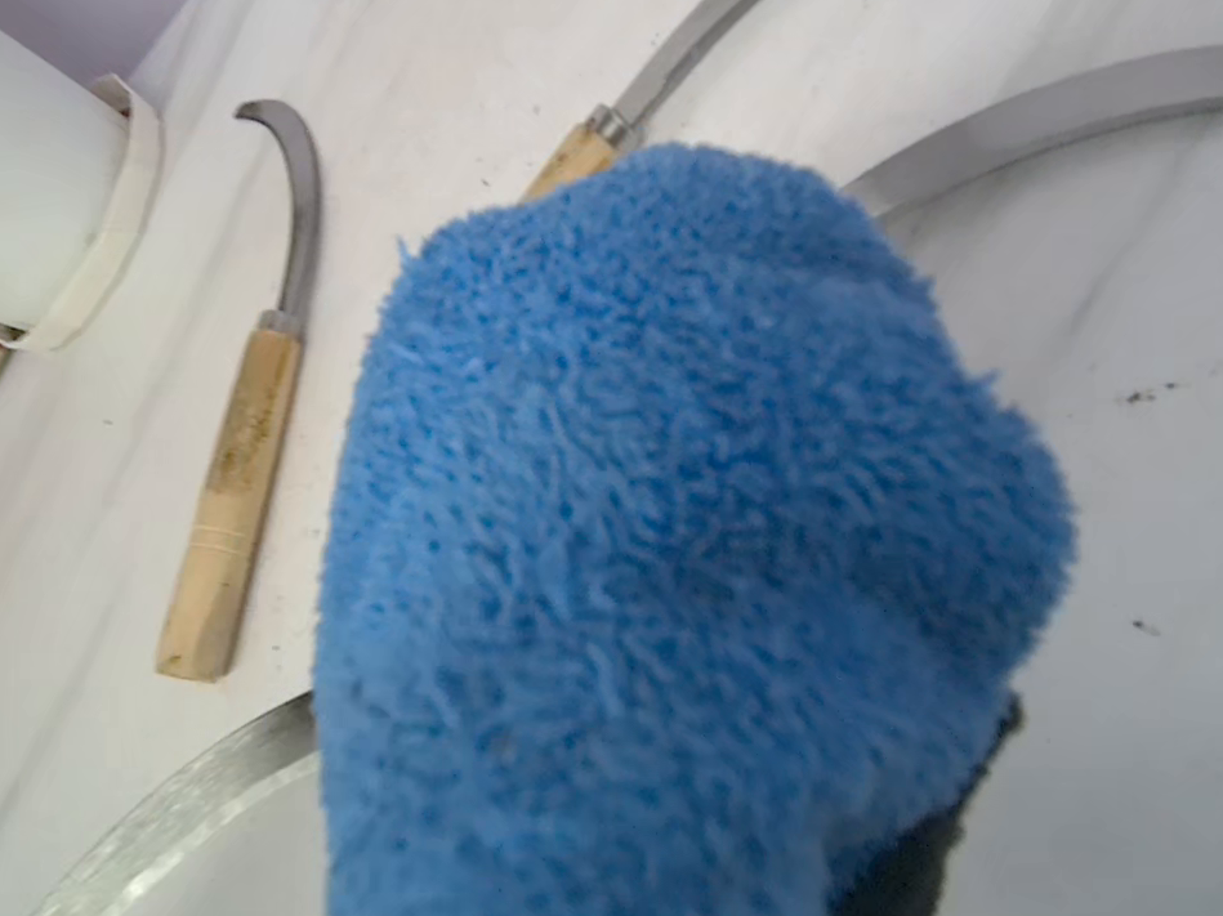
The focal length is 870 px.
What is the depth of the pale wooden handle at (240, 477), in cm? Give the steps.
Real size: about 12.6 cm
Edge pixels: (187, 679), (280, 332)
Size in pixels = sqrt((280 - 187)^2 + (679 - 332)^2) = 359 px
Distance = focal length * real size / size in pixels = 870 * 12.6 / 359 = 30.5 cm
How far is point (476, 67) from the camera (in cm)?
34.1
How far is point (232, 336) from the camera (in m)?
0.393
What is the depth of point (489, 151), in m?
0.320
